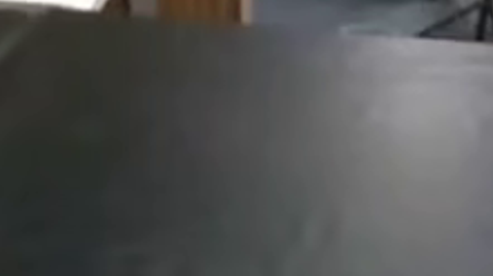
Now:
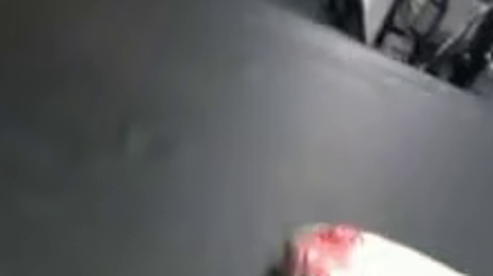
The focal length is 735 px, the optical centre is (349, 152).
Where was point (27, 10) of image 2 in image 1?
[173, 133]
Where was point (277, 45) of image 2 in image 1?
[381, 75]
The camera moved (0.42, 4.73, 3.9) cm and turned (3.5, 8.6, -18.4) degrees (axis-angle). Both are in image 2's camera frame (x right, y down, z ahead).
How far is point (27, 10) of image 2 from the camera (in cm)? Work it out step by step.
In image 1: (173, 133)
Lens distortion: small
Without the rotation = (173, 133) rotated by (-3.5, -8.6, 18.4) degrees = (62, 102)
Disparity in y = 102 - 10 = 92 px
Pixels from centre = 102 - 152 = -50 px
Depth = (focal length * move down - pixels from centre * move ahead) / disparity = (735 * 4.73 - (-50) * 3.9) / 92 = (3476.55 - (-195)) / 92 = 3671.55 / 92 = 39.9 cm
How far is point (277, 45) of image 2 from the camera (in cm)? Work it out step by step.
In image 1: (381, 75)
Lens distortion: small
Without the rotation = (381, 75) rotated by (-3.5, -8.6, 18.4) degrees = (288, 116)
Disparity in y = 116 - 45 = 71 px
Pixels from centre = 116 - 152 = -36 px
Depth = (focal length * move down - pixels from centre * move ahead) / disparity = (735 * 4.73 - (-36) * 3.9) / 71 = (3476.55 - (-140.4)) / 71 = 3616.95 / 71 = 50.9 cm
